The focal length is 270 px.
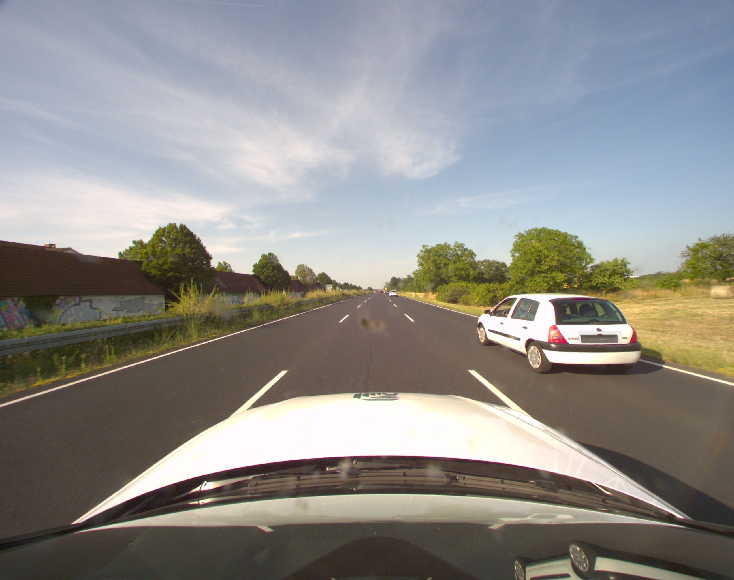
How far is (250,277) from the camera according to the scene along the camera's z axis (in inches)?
2414

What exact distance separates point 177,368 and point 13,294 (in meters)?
26.4

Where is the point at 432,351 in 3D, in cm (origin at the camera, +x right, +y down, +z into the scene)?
(146, 151, 665)

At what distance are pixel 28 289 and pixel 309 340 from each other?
2748 centimetres

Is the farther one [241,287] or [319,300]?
[241,287]

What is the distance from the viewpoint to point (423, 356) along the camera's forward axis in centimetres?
628

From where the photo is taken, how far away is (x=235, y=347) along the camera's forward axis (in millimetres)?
7572

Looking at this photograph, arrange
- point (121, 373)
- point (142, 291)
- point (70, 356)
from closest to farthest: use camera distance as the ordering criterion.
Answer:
point (121, 373) → point (70, 356) → point (142, 291)

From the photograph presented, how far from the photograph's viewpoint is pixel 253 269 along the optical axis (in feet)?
206

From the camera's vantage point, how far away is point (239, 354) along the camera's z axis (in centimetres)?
674

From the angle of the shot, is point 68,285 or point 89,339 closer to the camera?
point 89,339

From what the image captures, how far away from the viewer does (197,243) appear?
1469 inches

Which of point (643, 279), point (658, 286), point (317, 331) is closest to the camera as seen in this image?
point (317, 331)

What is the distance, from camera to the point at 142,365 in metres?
5.83

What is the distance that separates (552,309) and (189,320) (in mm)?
11440

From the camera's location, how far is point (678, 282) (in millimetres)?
40866

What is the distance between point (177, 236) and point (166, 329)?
3233cm

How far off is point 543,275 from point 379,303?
55.5 feet

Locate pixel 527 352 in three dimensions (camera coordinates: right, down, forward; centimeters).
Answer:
(297, 120, 524)

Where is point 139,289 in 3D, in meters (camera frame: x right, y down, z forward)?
(-25.95, 0.09, 30.60)

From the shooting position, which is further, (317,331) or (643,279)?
(643,279)

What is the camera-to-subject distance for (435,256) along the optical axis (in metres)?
41.6

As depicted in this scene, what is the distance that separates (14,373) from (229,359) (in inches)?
149
